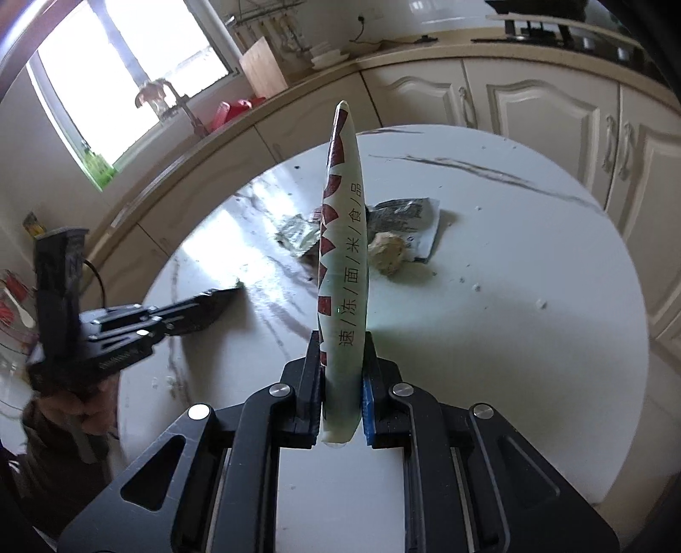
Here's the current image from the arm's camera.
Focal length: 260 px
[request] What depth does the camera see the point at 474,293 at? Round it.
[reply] 14cm
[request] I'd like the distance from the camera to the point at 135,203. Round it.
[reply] 60cm
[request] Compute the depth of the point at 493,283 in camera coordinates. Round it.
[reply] 14cm
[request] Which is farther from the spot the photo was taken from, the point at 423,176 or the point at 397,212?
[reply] the point at 423,176
